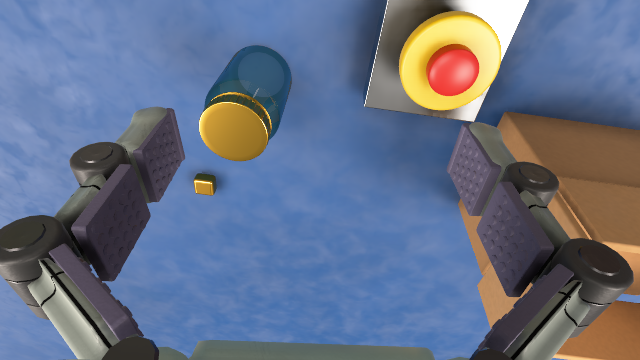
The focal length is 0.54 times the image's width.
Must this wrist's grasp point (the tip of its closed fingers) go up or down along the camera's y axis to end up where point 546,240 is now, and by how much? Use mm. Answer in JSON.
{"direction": "down", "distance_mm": 31}

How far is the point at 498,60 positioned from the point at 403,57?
84mm

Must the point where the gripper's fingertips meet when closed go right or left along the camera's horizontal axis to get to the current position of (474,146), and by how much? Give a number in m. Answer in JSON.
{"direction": "right", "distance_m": 0.054}

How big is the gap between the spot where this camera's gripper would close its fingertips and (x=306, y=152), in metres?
0.36

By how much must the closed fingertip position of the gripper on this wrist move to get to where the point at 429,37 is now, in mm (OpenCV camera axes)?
(97, -109, 173)

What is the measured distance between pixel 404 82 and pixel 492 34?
0.08 meters

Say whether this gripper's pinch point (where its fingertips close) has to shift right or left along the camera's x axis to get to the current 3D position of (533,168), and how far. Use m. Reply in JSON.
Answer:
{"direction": "right", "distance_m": 0.066}

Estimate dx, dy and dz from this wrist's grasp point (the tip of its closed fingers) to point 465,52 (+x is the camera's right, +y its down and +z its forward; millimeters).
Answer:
(125, -93, 164)

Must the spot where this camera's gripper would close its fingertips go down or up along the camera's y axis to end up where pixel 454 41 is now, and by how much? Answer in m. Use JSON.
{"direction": "up", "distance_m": 0.106}

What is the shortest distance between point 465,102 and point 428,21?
0.283 feet

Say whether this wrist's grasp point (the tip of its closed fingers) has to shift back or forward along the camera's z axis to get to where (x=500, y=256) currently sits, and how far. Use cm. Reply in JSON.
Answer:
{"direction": "back", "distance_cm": 3.4}

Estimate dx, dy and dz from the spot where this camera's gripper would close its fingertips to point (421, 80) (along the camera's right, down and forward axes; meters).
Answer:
(0.097, -0.078, 0.198)

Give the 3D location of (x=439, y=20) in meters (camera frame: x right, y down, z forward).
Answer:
(0.102, -0.136, 0.304)

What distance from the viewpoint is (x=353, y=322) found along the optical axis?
776mm

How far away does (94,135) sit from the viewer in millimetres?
503

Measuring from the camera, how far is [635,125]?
0.44 metres

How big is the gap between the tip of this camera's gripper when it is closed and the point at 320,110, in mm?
323

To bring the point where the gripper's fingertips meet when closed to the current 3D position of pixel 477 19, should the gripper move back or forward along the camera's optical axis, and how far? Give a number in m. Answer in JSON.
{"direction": "forward", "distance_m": 0.162}

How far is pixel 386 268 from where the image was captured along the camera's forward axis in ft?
2.13

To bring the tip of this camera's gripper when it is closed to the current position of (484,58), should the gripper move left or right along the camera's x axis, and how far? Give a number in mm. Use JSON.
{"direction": "right", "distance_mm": 149}
